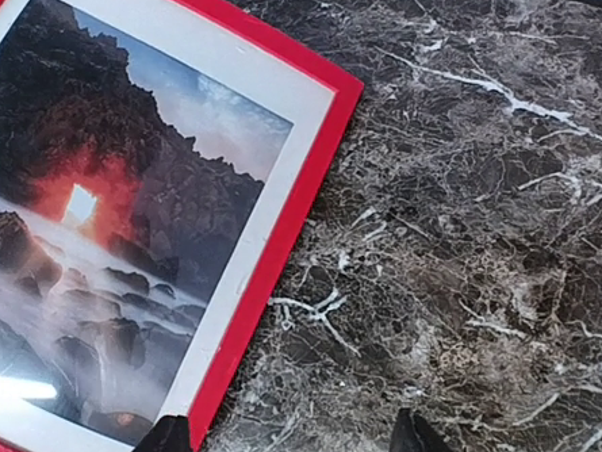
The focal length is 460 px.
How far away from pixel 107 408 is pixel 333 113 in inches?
12.42

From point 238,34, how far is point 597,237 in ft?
1.137

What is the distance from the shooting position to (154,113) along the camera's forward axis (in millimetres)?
345

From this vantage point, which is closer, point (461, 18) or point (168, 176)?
point (168, 176)

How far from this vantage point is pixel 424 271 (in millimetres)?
361

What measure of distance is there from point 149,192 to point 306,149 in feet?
0.448

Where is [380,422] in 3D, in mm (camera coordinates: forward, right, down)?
(337, 63, 154)

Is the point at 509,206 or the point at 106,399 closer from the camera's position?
the point at 106,399

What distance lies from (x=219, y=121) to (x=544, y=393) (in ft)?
1.104

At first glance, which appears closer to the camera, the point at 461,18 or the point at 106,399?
the point at 106,399

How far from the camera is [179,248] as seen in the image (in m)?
0.353

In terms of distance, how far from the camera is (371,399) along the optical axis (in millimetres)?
344

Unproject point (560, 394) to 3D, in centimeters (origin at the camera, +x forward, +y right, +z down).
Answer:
(30.6, 20.1, 13.2)

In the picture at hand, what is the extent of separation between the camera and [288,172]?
386 mm

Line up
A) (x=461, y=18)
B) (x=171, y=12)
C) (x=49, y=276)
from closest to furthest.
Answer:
(x=49, y=276) < (x=171, y=12) < (x=461, y=18)

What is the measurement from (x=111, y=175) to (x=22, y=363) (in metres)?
0.166

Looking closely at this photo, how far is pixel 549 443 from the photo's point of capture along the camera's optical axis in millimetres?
297

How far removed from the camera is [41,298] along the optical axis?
312 mm

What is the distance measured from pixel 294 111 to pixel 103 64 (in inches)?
6.48

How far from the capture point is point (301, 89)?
1.280ft

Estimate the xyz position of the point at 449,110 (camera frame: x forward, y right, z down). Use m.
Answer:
(0.391, 0.133, -0.102)

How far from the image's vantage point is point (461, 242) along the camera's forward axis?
0.359 m

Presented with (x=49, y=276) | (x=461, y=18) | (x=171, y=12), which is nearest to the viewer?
(x=49, y=276)
